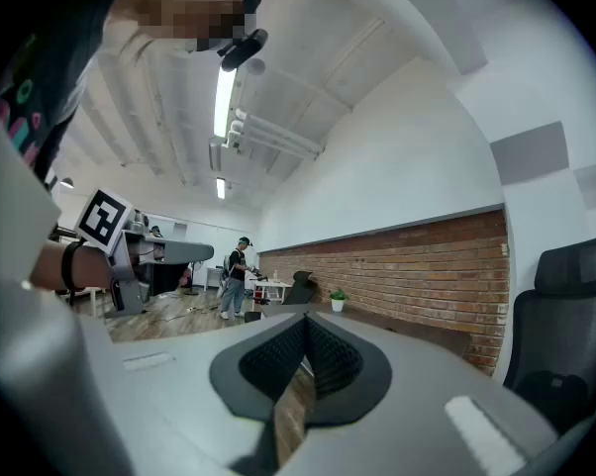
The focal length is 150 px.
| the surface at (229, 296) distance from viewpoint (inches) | 91.0 |
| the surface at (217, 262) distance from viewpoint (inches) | 175.8 |
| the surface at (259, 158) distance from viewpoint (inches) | 112.0 |
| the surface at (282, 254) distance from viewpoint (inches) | 121.0 |
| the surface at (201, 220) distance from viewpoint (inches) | 174.7 |
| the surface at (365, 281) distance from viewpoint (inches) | 46.1 |
